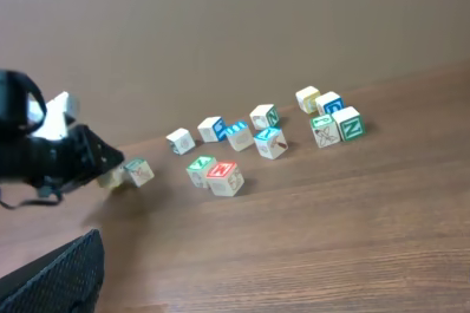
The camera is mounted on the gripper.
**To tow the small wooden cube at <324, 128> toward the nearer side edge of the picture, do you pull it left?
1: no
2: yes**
1

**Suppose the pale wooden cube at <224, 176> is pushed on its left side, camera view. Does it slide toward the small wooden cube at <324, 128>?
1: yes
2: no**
1

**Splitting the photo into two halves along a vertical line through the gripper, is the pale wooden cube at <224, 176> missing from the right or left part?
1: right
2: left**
1

